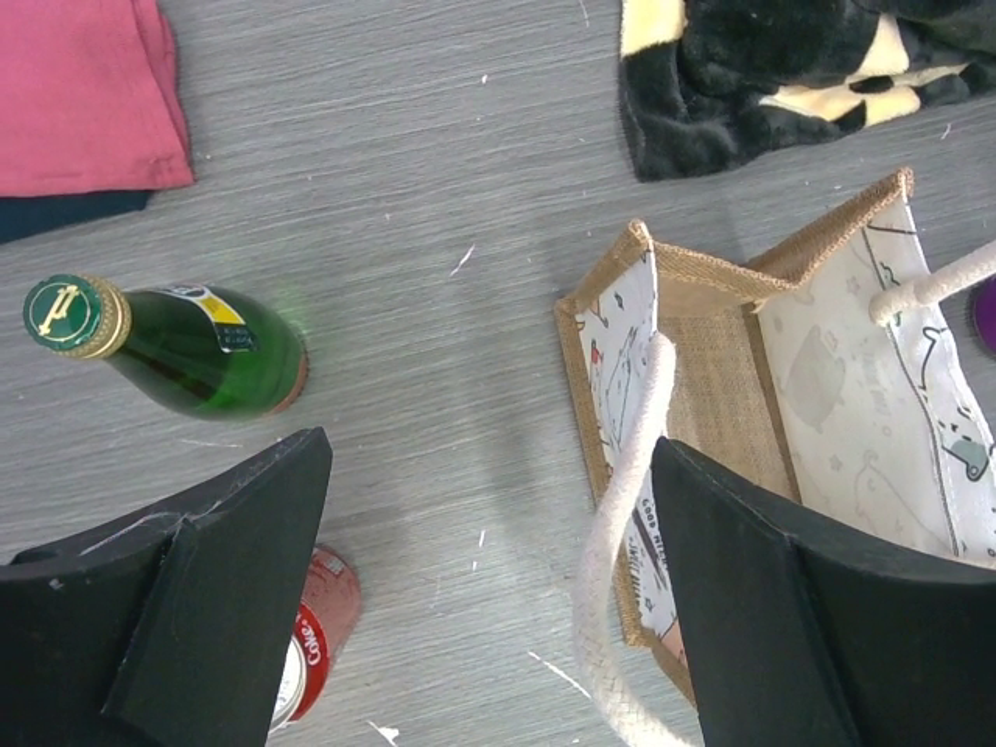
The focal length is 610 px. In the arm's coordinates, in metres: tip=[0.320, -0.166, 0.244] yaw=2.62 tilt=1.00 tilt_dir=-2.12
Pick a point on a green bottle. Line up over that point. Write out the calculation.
Green bottle: pixel (203, 349)
Where the gripper would land: (476, 447)
Gap right in the image ≈ -0.116 m
Gap up in the image ≈ 0.039 m
Image right, in the arm's axes = (cos(yaw), sin(yaw)) = (cos(2.62), sin(2.62)) = (-0.867, 0.498)
Image up, in the arm's axes = (-sin(yaw), cos(yaw)) = (-0.498, -0.867)
Move = gap right · image right + gap up · image up = -0.116 · (-0.867, 0.498) + 0.039 · (-0.498, -0.867) = (0.081, -0.092) m
Goal = tip + move = (0.320, -0.166) + (0.081, -0.092) = (0.401, -0.258) m
Distance to move = √(0.081² + (-0.092)²) = 0.123 m
Lined up to begin with (within 0.02 m)? 0.123 ≥ 0.02, so no
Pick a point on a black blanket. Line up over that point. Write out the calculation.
Black blanket: pixel (732, 81)
Where the gripper would land: (476, 447)
Gap right in the image ≈ 0.159 m
Gap up in the image ≈ 0.232 m
Image right, in the arm's axes = (cos(yaw), sin(yaw)) = (cos(2.62), sin(2.62)) = (-0.867, 0.498)
Image up, in the arm's axes = (-sin(yaw), cos(yaw)) = (-0.498, -0.867)
Move = gap right · image right + gap up · image up = 0.159 · (-0.867, 0.498) + 0.232 · (-0.498, -0.867) = (-0.253, -0.122) m
Goal = tip + move = (0.320, -0.166) + (-0.253, -0.122) = (0.067, -0.288) m
Distance to move = √((-0.253)² + (-0.122)²) = 0.281 m
Lined up to begin with (within 0.02 m)? 0.281 ≥ 0.02, so no
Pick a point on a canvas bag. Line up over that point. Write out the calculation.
Canvas bag: pixel (738, 326)
Where the gripper would land: (476, 447)
Gap right in the image ≈ 0.167 m
Gap up in the image ≈ 0.079 m
Image right, in the arm's axes = (cos(yaw), sin(yaw)) = (cos(2.62), sin(2.62)) = (-0.867, 0.498)
Image up, in the arm's axes = (-sin(yaw), cos(yaw)) = (-0.498, -0.867)
Move = gap right · image right + gap up · image up = 0.167 · (-0.867, 0.498) + 0.079 · (-0.498, -0.867) = (-0.184, 0.015) m
Goal = tip + move = (0.320, -0.166) + (-0.184, 0.015) = (0.136, -0.151) m
Distance to move = √((-0.184)² + 0.015²) = 0.185 m
Lined up to begin with (within 0.02 m)? 0.185 ≥ 0.02, so no
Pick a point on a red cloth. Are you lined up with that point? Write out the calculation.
Red cloth: pixel (91, 115)
Where the gripper would land: (476, 447)
Gap right in the image ≈ -0.224 m
Gap up in the image ≈ 0.186 m
Image right, in the arm's axes = (cos(yaw), sin(yaw)) = (cos(2.62), sin(2.62)) = (-0.867, 0.498)
Image up, in the arm's axes = (-sin(yaw), cos(yaw)) = (-0.498, -0.867)
Move = gap right · image right + gap up · image up = -0.224 · (-0.867, 0.498) + 0.186 · (-0.498, -0.867) = (0.102, -0.273) m
Goal = tip + move = (0.320, -0.166) + (0.102, -0.273) = (0.422, -0.439) m
Distance to move = √(0.102² + (-0.273)²) = 0.291 m
Lined up (within 0.02 m)? 0.291 ≥ 0.02, so no
